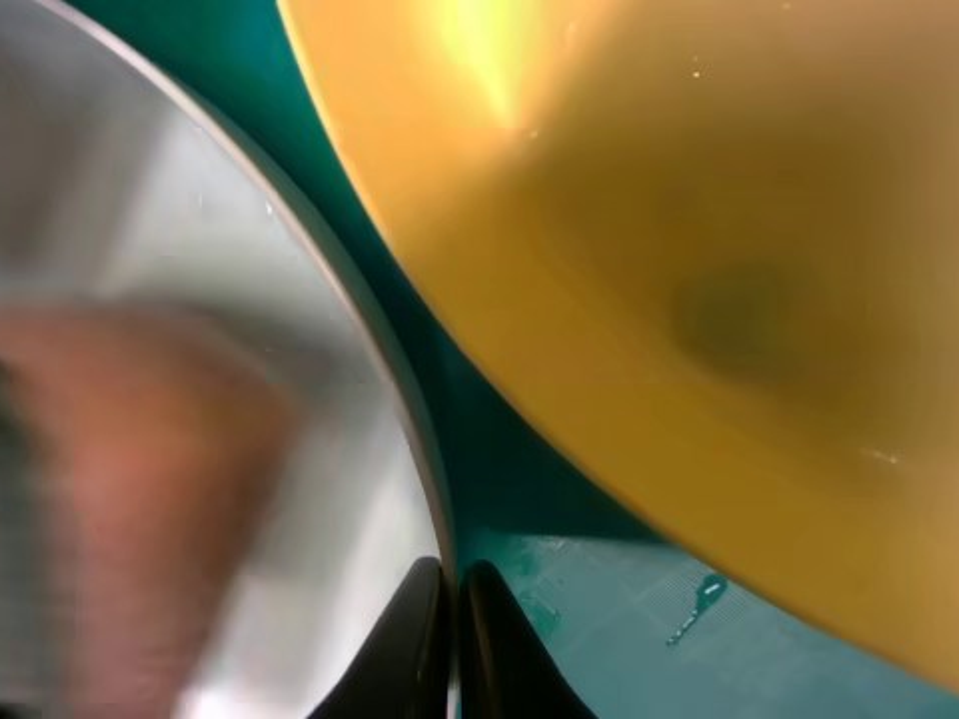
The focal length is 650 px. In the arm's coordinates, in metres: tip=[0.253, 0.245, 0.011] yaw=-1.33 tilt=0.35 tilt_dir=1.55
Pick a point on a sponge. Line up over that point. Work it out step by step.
Sponge: at (30, 500)
Where the gripper would land: (482, 534)
Gap right in the picture ≈ -0.095 m
Gap up in the picture ≈ -0.008 m, after correcting for the viewing angle (in raw pixels, the point is above the landing spot)
Picture right, in the arm's axes = (cos(yaw), sin(yaw)) = (cos(-1.33), sin(-1.33)) = (0.238, -0.971)
Picture up, in the arm's axes = (-sin(yaw), cos(yaw)) = (0.971, 0.238)
Move = gap right × picture right + gap up × picture up = -0.095 × (0.238, -0.971) + (-0.008) × (0.971, 0.238) = (-0.030, 0.090) m
New position = tip + move = (0.253, 0.245) + (-0.030, 0.090) = (0.223, 0.335) m
Length of the move = √((-0.030)² + 0.090²) = 0.095 m
Lined up already (within 0.02 m)? 0.095 ≥ 0.02, so no
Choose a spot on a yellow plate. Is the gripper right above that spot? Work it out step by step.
Yellow plate: at (758, 260)
Where the gripper would land: (482, 534)
Gap right in the picture ≈ 0.035 m
Gap up in the picture ≈ 0.049 m
Picture right, in the arm's axes = (cos(yaw), sin(yaw)) = (cos(-1.33), sin(-1.33)) = (0.238, -0.971)
Picture up, in the arm's axes = (-sin(yaw), cos(yaw)) = (0.971, 0.238)
Move = gap right × picture right + gap up × picture up = 0.035 × (0.238, -0.971) + 0.049 × (0.971, 0.238) = (0.056, -0.022) m
New position = tip + move = (0.253, 0.245) + (0.056, -0.022) = (0.309, 0.223) m
Length of the move = √(0.056² + (-0.022)²) = 0.060 m
Lined up (within 0.02 m)? 0.060 ≥ 0.02, so no
